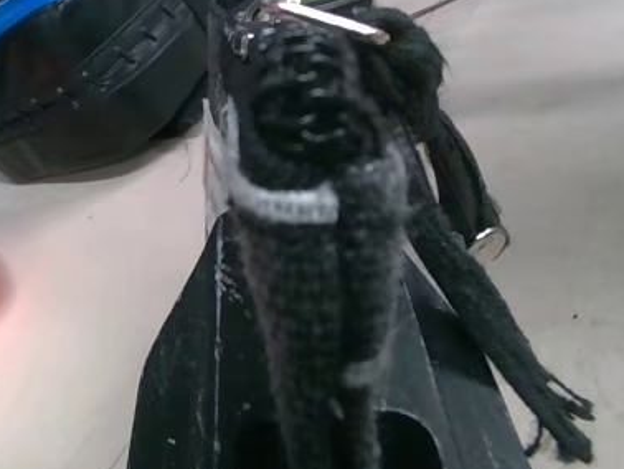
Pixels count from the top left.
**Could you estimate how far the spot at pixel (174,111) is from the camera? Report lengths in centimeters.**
40.1 centimeters

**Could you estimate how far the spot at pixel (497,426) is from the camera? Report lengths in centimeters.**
6.7 centimeters

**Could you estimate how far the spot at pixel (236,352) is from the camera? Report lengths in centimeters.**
6.5 centimeters

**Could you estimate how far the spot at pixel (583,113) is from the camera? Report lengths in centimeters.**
28.2 centimeters

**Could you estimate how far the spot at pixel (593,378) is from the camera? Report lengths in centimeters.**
18.7 centimeters

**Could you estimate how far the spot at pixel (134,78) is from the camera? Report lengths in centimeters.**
37.7 centimeters

